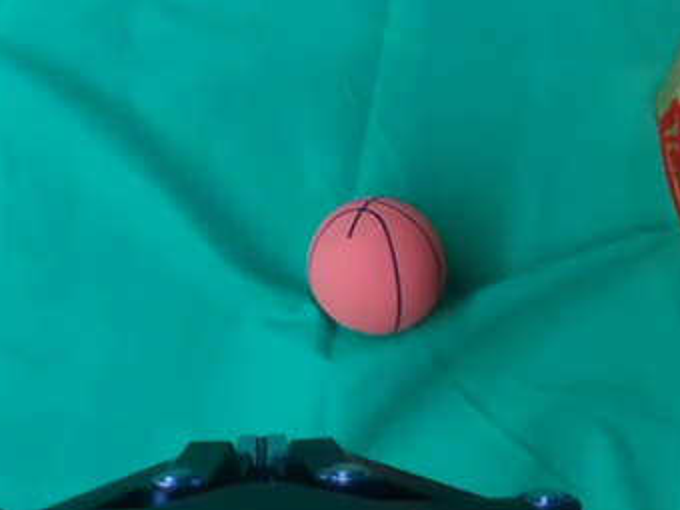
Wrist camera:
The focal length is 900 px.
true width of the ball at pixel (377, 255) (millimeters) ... 58
